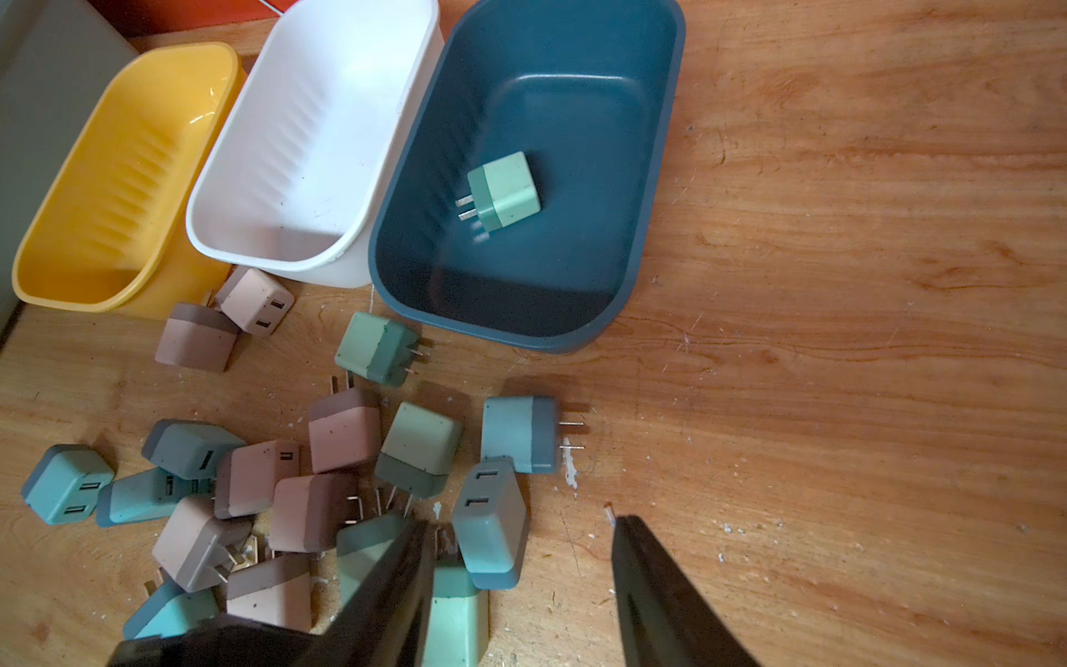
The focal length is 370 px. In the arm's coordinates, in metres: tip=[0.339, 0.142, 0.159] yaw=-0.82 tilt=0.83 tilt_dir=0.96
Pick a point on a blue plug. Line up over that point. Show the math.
Blue plug: pixel (490, 514)
Where the gripper would land: (575, 499)
Error right in the picture ≈ -0.037 m
Error up in the picture ≈ -0.004 m
Picture right, in the arm's axes = (cos(yaw), sin(yaw)) = (cos(-0.82), sin(-0.82)) = (0.682, -0.731)
Picture up, in the arm's axes = (-sin(yaw), cos(yaw)) = (0.731, 0.682)
Move = error right · picture right + error up · picture up = -0.037 · (0.682, -0.731) + (-0.004) · (0.731, 0.682) = (-0.028, 0.024) m
New position = tip + move = (0.339, 0.142) + (-0.028, 0.024) = (0.311, 0.166) m
Distance to move = √((-0.028)² + 0.024²) = 0.037 m
Already lined up (within 0.02 m)? 0.037 ≥ 0.02, so no
